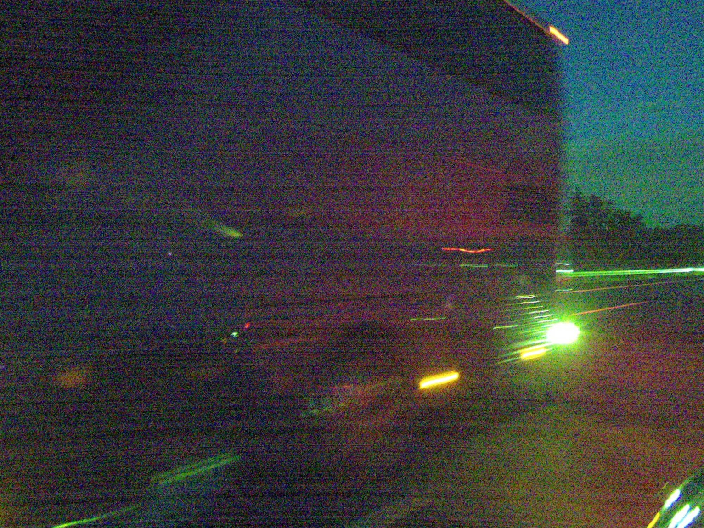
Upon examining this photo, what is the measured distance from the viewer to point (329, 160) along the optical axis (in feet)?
8.86

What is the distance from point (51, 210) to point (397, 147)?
6.91ft

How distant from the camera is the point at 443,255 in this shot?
3.51 metres

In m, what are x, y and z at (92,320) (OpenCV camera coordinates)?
(-1.07, 0.22, 1.83)

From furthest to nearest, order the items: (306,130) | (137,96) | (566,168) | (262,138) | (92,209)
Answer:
(566,168)
(306,130)
(262,138)
(137,96)
(92,209)

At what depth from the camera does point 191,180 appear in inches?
83.6

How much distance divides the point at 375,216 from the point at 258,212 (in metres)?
0.91

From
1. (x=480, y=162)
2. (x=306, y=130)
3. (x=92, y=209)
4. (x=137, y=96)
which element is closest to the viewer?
(x=92, y=209)

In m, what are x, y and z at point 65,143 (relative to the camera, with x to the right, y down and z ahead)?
(-1.13, -0.46, 1.74)

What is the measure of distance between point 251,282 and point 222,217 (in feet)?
1.26

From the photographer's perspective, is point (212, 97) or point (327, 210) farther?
point (327, 210)

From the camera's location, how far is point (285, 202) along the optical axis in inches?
98.4

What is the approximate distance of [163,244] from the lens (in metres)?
2.01

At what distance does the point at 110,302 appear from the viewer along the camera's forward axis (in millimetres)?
1871

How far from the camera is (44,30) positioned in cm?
169

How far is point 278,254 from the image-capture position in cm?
250

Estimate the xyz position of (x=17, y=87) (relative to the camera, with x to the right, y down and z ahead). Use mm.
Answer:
(-1268, -645, 1661)

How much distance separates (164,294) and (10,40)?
110 cm

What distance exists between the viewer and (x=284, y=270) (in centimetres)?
253

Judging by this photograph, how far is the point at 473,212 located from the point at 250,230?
2.08 m

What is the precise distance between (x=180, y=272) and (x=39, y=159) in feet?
2.31

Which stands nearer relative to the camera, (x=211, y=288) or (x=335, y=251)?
(x=211, y=288)

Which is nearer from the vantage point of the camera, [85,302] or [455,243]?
[85,302]
